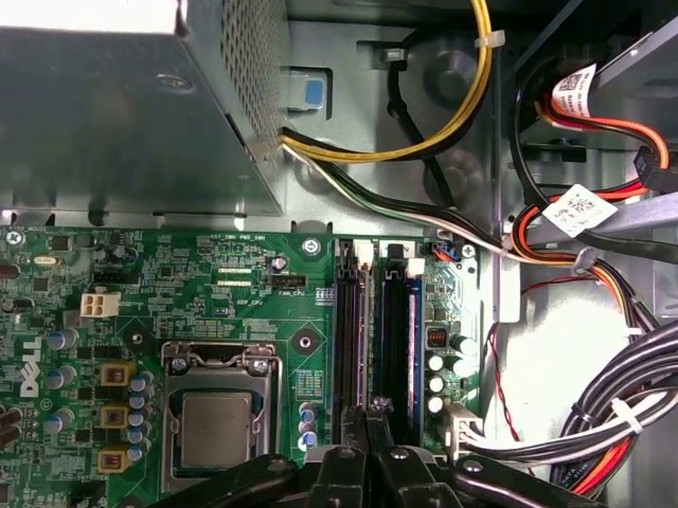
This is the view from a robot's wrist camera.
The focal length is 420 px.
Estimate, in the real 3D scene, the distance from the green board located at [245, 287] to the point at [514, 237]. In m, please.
0.119 m
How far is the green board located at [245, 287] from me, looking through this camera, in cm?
19.0 cm
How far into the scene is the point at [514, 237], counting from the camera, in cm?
17.5 cm
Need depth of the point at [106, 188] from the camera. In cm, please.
14.7 cm
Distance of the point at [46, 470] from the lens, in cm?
18.2 cm
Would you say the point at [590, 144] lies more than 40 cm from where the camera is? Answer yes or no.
No
